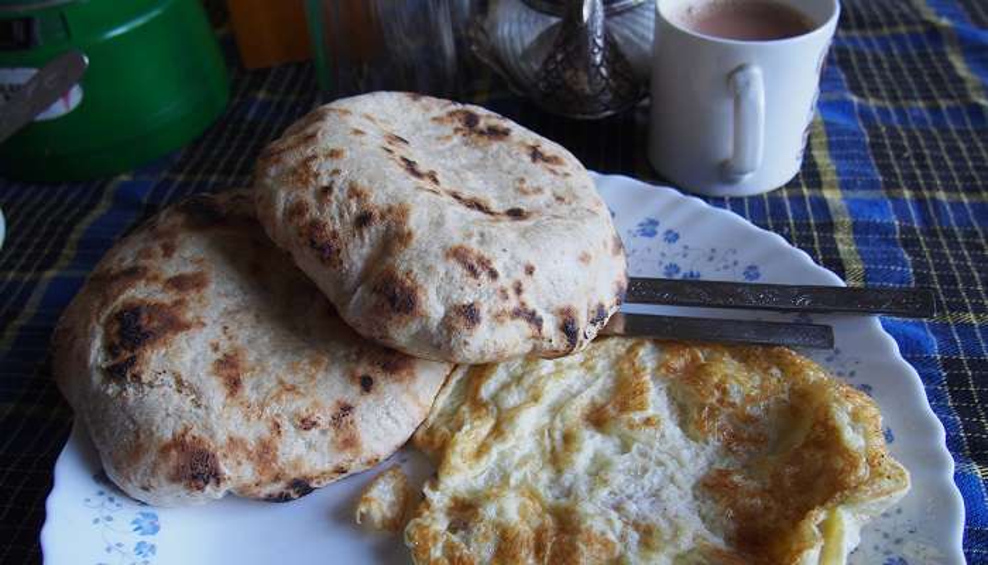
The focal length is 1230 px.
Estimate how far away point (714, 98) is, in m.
0.570
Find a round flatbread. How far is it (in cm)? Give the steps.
Location: (226, 365)
Edge pixels: (71, 305), (407, 435)
Size in the image = √((407 - 71)² + (435 - 305)²) = 360 px
Real size ≈ 13.4 cm
Distance from the camera = focal length × real size / size in the image = 1230 × 13.4 / 360 = 45.8 cm
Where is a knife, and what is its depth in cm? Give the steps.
Location: (782, 297)
Edge pixels: (630, 291), (932, 302)
Size in the image = √((932 - 630)² + (302 - 291)²) = 302 px
Real size ≈ 12.3 cm
Distance from the camera = focal length × real size / size in the image = 1230 × 12.3 / 302 = 50.1 cm
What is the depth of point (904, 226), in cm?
60.0
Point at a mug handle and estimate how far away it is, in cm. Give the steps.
Location: (747, 122)
Edge pixels: (743, 180), (750, 65)
Size in the image = √((750 - 743)² + (180 - 65)²) = 115 px
Real size ≈ 5.3 cm
Distance from the camera = focal length × real size / size in the image = 1230 × 5.3 / 115 = 56.7 cm
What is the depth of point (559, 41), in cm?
60.9
